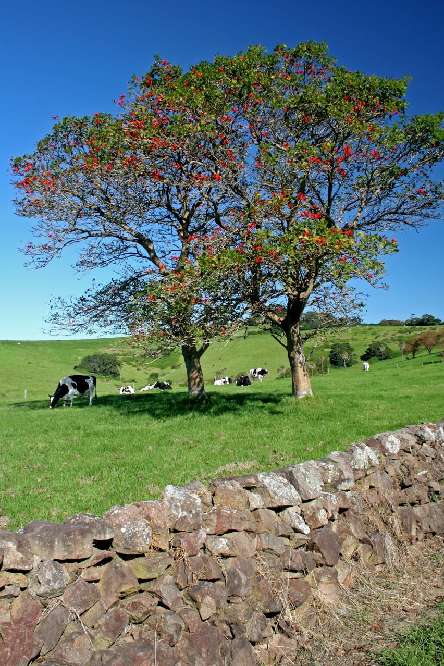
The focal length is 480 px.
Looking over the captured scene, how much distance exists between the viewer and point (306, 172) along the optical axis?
16.4m

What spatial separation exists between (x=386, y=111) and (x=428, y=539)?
14841 millimetres

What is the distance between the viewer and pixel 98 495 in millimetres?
8111

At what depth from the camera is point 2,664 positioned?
4049 mm

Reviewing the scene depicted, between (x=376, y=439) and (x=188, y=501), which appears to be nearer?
(x=188, y=501)

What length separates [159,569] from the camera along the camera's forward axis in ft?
16.8

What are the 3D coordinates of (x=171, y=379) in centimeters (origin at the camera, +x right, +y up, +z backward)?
(-752, -681, -7052)

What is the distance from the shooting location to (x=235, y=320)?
670 inches

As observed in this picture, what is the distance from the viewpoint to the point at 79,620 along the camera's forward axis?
4528 mm

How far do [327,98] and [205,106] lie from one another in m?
4.35

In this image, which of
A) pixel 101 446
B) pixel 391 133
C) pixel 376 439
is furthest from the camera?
pixel 391 133

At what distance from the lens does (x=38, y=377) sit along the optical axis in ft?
195

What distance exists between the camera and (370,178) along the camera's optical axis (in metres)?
17.3

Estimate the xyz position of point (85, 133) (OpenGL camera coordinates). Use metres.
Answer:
(-5.62, 8.20, -19.46)

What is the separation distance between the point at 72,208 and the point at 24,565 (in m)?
17.5

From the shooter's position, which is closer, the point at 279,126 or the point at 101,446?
the point at 101,446

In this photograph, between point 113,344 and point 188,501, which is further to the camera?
point 113,344

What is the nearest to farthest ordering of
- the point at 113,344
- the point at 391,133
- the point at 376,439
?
the point at 376,439, the point at 391,133, the point at 113,344

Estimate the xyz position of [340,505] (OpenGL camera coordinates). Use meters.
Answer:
(1.77, -2.59, -7.18)

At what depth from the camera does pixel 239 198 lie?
1913 cm

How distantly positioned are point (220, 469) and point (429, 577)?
4.20 m

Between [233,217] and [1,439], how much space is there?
11.3 meters

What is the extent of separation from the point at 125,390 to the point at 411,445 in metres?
40.2
